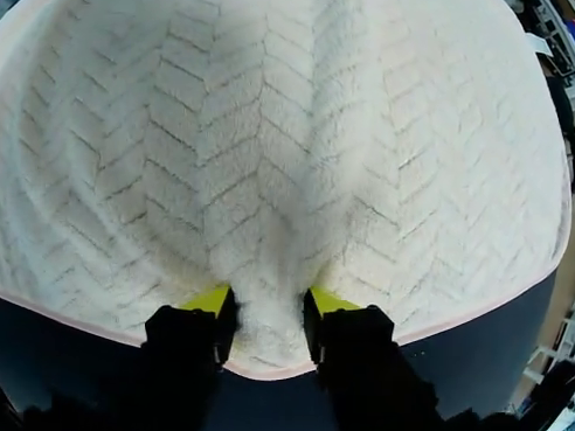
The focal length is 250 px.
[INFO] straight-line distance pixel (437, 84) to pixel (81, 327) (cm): 25.5
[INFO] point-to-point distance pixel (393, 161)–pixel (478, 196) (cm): 6.6
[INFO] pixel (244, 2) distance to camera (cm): 10.1
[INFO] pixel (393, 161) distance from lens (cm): 10.6
